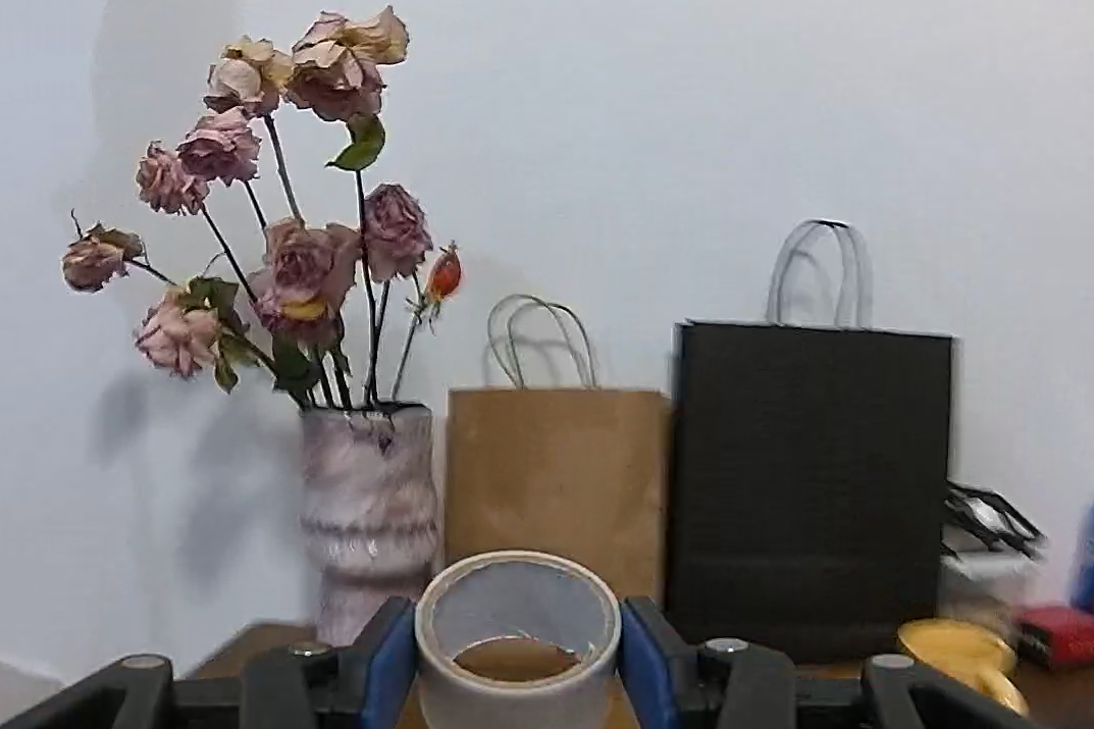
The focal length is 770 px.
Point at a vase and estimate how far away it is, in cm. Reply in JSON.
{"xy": [368, 462], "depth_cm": 64.8}
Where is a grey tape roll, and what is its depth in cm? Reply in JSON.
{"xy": [492, 595], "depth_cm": 16.0}
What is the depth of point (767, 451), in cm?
61.9
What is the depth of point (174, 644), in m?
0.833
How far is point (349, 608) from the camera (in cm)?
67.7
